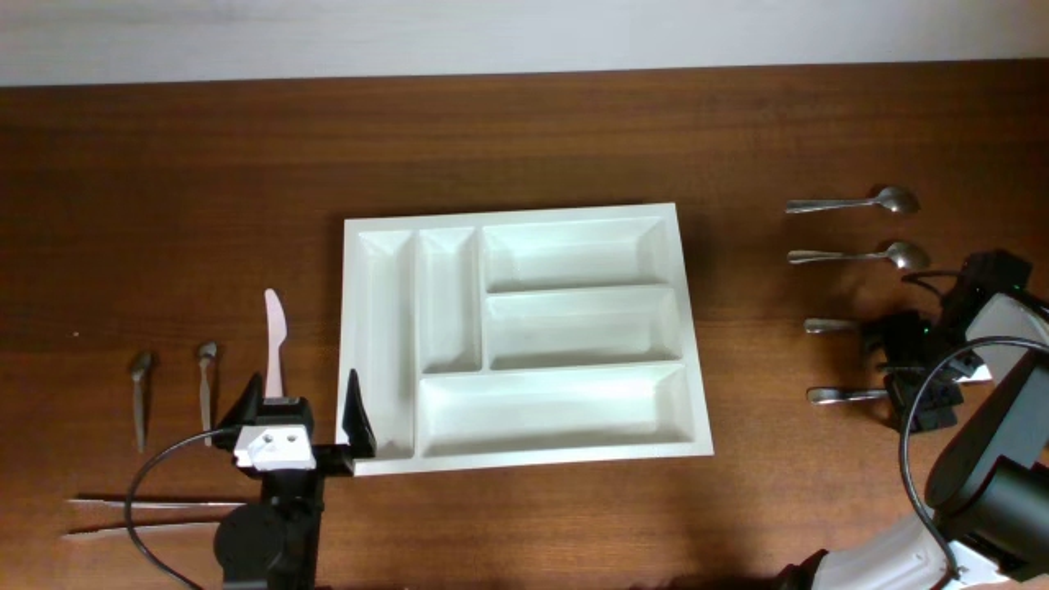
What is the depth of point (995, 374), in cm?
59.4
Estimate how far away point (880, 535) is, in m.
0.624
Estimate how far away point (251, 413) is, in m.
0.756
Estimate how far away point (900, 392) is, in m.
0.830
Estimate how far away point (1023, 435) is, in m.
0.481
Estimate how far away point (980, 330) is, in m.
0.655
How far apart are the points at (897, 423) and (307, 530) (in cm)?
64.3
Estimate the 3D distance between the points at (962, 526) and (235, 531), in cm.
53.4
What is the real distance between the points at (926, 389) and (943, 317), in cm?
13.6
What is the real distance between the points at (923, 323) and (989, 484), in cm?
41.7
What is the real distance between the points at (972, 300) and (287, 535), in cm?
63.6
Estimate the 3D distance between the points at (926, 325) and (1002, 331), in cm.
24.2
